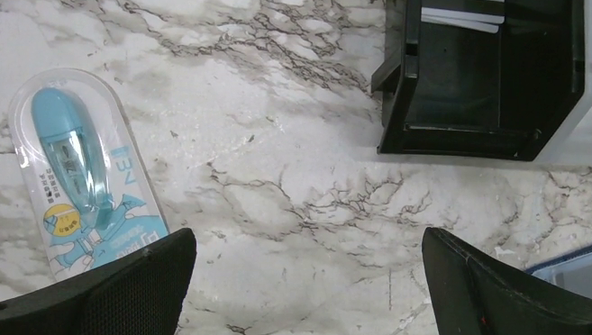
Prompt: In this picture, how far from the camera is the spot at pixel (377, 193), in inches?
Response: The depth is 11.8 in.

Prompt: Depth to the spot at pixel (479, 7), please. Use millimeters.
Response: Its depth is about 309 mm.

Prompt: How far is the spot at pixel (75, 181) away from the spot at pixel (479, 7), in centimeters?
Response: Around 32.7 cm.

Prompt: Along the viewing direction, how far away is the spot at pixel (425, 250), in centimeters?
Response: It's 14.3 cm away.

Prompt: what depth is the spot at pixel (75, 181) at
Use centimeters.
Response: It's about 26.8 cm away.

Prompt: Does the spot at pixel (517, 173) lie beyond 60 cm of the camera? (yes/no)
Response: No

